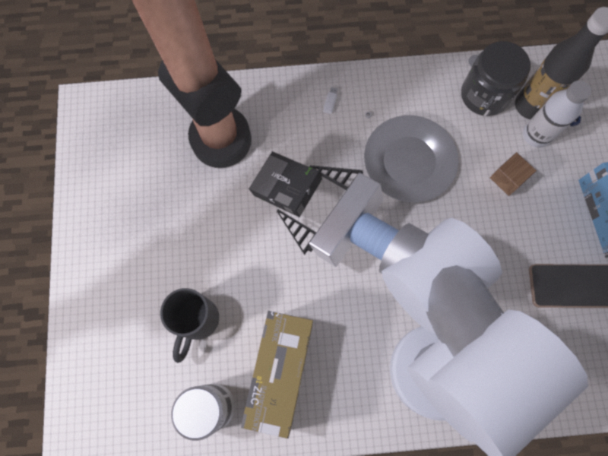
Query: How far off is the box at [286, 183] from whoever took this picture?
Result: 30.1 inches
Query: How far off is the point at [408, 187] from whoever took this picture?
Result: 33.6 inches
Query: How far off is the plate at [411, 158] from whoever took this picture?
Result: 34.2 inches
Query: How far off is the bottle at [562, 65] from whoever took this picture?
Result: 29.6 inches
